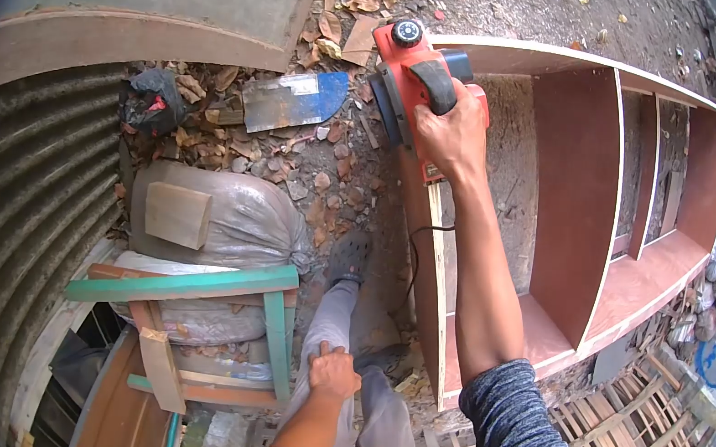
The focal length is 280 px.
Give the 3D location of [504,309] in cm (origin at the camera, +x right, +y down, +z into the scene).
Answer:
(16.6, 9.7, 27.6)

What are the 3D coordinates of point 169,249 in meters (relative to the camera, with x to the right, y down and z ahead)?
(-0.588, 0.078, 0.727)

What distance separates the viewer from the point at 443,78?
0.870 ft

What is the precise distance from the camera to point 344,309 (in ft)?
2.593

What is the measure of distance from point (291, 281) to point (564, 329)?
3.124 feet

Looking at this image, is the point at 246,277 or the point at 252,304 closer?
the point at 246,277

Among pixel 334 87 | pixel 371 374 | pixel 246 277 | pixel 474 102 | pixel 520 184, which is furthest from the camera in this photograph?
pixel 371 374

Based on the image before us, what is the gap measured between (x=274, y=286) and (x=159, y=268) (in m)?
0.387

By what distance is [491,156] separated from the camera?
862 millimetres

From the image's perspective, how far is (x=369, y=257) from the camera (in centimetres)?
100.3

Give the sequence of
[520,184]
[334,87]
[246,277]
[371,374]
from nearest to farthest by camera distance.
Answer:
[246,277] → [334,87] → [520,184] → [371,374]

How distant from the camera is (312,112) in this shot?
77.2 centimetres

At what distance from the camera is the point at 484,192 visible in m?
0.280

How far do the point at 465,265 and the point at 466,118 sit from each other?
164mm

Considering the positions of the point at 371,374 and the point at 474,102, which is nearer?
the point at 474,102

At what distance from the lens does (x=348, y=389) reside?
1.566 ft

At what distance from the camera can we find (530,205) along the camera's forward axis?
94.0cm

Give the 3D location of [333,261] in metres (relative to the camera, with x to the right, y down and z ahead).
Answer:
(-0.088, 0.132, 0.981)

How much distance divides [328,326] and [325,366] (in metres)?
0.178

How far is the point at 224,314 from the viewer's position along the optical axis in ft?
2.565

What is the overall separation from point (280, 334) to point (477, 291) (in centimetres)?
64.7

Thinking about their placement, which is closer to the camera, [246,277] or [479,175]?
[479,175]

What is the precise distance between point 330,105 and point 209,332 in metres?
0.837
